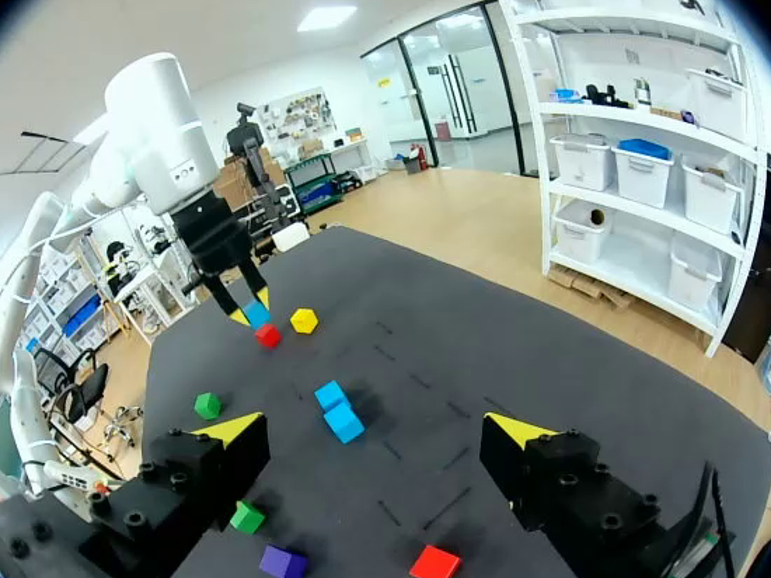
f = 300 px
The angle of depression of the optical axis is 32 deg.
